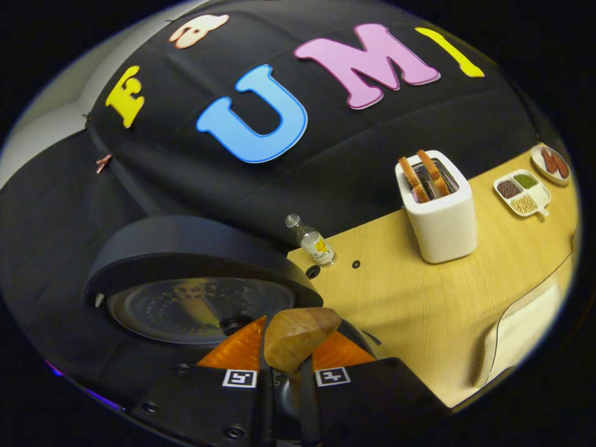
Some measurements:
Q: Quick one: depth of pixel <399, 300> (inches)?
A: 15.4
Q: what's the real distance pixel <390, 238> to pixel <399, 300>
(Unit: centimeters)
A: 21.8
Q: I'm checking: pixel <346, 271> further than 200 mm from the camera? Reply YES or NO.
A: YES
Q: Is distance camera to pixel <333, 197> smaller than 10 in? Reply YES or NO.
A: NO
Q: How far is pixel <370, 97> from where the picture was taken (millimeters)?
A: 433
